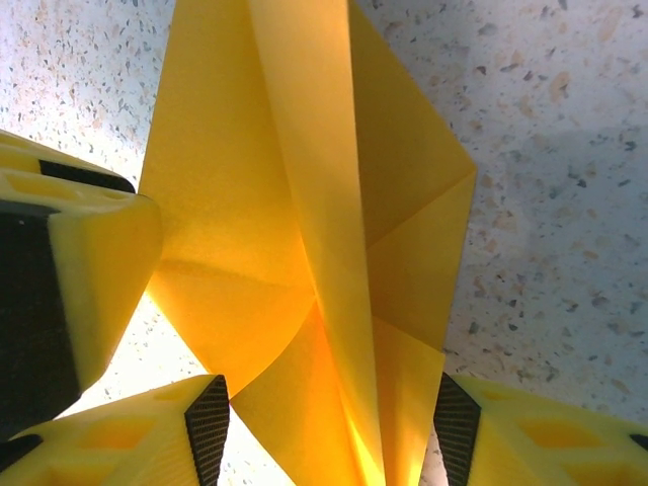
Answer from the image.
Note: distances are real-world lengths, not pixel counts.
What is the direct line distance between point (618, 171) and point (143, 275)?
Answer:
~10.2 cm
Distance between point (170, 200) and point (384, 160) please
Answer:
~5.6 cm
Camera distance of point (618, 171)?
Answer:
~7.9 cm
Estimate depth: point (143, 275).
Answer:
~8.8 cm
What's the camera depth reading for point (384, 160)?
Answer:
~9.7 cm
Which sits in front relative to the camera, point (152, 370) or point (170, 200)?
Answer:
Point (170, 200)
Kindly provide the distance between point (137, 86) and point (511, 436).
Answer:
~15.7 cm
